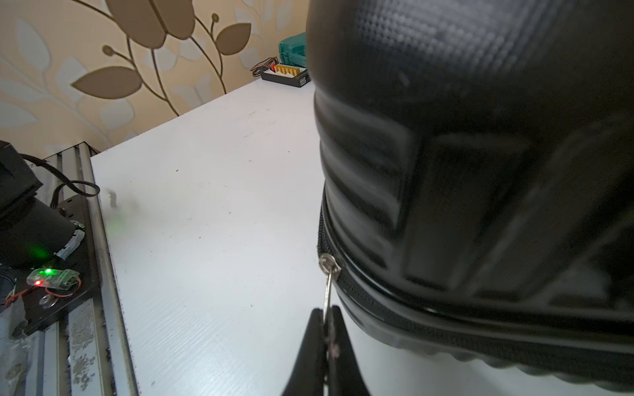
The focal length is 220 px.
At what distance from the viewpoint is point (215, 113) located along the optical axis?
1.682 feet

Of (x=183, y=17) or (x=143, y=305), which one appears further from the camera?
(x=183, y=17)

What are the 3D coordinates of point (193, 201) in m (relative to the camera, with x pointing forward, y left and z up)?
(0.326, 0.185, -0.008)

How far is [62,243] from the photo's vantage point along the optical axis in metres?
0.268

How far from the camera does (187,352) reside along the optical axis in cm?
19.7

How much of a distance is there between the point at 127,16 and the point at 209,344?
24.15 inches

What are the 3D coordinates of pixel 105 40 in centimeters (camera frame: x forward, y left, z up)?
(45.1, 43.5, 29.4)

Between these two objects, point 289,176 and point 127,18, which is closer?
point 289,176

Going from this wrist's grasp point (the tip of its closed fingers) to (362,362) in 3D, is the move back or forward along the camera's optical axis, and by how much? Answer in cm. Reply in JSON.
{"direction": "forward", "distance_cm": 8.0}

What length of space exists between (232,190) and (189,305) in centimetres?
15.3

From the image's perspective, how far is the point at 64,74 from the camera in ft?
1.435

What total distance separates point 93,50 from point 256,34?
0.371m

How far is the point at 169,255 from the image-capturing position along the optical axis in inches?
10.58

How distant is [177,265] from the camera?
10.18 inches

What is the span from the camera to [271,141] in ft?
1.320

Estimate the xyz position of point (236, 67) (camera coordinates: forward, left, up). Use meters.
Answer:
(0.639, 0.237, 0.344)

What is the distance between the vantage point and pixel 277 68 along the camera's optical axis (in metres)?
0.581

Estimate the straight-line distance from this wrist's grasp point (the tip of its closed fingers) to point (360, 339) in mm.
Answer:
114

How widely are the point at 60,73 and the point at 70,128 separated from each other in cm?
10.1

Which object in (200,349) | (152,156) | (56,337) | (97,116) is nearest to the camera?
(200,349)

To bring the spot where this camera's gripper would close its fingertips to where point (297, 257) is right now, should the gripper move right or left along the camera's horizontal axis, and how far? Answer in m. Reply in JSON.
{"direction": "left", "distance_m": 0.024}

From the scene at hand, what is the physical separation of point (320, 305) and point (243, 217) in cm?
14.9

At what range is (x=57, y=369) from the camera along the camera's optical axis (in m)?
0.204

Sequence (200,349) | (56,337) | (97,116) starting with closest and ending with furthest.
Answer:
(200,349)
(56,337)
(97,116)

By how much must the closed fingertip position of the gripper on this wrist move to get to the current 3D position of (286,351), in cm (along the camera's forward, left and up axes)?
(9.2, 2.8, -7.2)

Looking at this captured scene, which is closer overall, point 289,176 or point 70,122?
point 289,176

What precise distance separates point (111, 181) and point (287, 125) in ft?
1.060
